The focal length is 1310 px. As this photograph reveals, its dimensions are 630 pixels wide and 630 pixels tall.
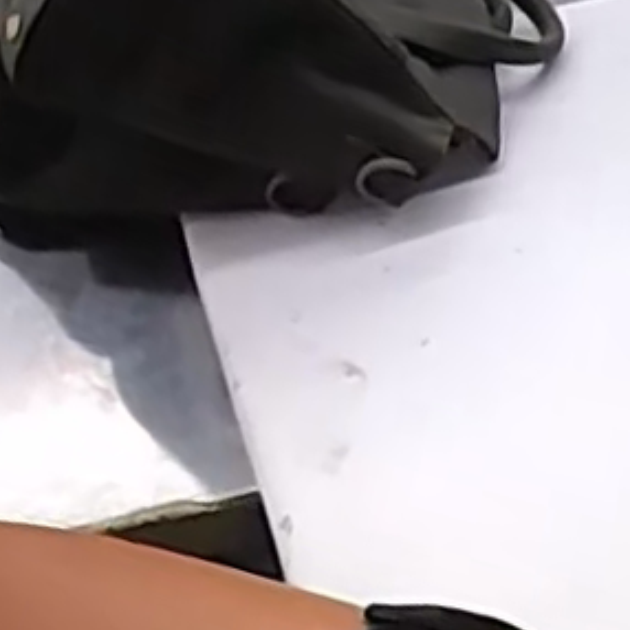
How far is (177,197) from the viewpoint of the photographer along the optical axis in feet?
1.961

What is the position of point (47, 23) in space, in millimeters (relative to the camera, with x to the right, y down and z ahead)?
(-110, -121, 551)

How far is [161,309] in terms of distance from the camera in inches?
23.56

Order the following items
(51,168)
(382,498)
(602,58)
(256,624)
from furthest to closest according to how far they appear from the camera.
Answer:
1. (602,58)
2. (51,168)
3. (382,498)
4. (256,624)

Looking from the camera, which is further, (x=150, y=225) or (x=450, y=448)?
(x=150, y=225)

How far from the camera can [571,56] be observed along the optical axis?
0.671 m

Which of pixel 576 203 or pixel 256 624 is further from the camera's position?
pixel 576 203

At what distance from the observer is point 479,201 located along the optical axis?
58.6 centimetres

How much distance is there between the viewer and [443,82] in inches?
24.14

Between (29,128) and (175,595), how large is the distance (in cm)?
33.2

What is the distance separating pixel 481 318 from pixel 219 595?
0.235m

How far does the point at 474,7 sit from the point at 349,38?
12.3cm

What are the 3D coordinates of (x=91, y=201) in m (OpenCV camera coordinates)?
(-0.103, -0.052, 0.614)

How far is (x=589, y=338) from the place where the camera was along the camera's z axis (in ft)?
1.651

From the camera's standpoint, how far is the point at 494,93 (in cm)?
62.7

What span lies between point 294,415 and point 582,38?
31.1cm

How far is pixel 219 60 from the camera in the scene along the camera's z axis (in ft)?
1.836

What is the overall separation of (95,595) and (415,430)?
0.183 meters

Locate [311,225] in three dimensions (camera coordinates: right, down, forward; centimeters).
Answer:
(-0.1, -4.0, 59.3)

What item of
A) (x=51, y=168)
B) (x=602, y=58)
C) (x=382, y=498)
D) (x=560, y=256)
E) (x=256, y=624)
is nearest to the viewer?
(x=256, y=624)

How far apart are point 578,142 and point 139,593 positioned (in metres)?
0.366

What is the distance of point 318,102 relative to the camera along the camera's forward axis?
56.5 cm

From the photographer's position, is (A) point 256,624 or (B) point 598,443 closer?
(A) point 256,624
